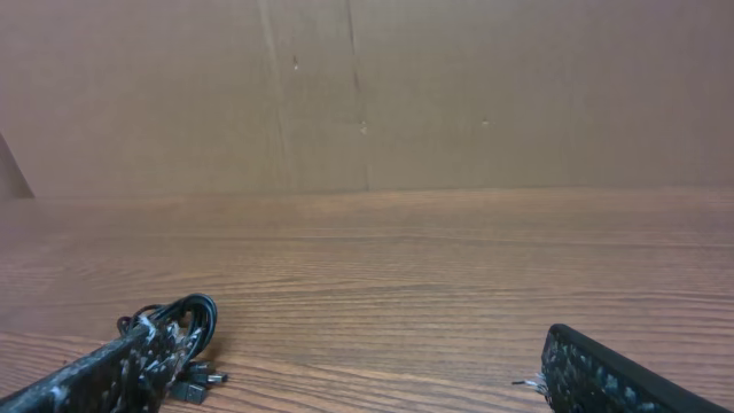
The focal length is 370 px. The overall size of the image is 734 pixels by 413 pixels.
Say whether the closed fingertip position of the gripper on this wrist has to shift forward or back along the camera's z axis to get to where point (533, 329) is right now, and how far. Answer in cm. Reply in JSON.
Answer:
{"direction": "forward", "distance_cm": 23.3}

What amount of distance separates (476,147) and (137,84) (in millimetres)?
617

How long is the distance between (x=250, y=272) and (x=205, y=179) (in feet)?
1.110

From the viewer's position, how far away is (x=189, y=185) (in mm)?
745

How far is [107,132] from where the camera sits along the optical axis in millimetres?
742

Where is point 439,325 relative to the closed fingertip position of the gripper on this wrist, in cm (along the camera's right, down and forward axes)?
(7.2, 7.8, 25.3)

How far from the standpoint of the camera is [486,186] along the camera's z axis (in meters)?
0.603

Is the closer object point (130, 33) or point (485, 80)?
point (485, 80)

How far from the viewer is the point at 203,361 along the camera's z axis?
13.49 inches

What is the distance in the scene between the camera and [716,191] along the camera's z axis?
1.656 feet

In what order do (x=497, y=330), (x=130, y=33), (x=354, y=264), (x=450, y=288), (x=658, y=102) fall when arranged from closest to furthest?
(x=497, y=330) < (x=450, y=288) < (x=354, y=264) < (x=658, y=102) < (x=130, y=33)

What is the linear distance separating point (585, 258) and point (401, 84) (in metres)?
0.348

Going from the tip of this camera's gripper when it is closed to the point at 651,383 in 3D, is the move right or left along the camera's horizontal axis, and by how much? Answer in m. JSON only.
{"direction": "right", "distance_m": 0.051}

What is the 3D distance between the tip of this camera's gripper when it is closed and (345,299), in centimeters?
31.0

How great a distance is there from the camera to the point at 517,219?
0.501 metres

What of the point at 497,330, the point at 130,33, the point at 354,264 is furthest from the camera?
the point at 130,33

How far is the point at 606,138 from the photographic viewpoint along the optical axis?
533 mm

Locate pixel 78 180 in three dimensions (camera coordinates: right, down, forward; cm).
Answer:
(-63.0, -5.3, 81.4)

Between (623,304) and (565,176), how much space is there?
27.4 centimetres

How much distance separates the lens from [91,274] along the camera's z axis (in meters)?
0.512

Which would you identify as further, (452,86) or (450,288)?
(452,86)

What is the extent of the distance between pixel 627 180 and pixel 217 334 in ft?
1.945

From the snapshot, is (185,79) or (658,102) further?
(185,79)

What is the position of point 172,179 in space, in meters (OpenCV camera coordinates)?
(-0.387, -0.051, 0.751)

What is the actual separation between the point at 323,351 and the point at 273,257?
19.0cm

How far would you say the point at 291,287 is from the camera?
429 mm

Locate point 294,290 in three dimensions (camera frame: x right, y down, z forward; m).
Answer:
(-0.079, 0.098, 0.424)
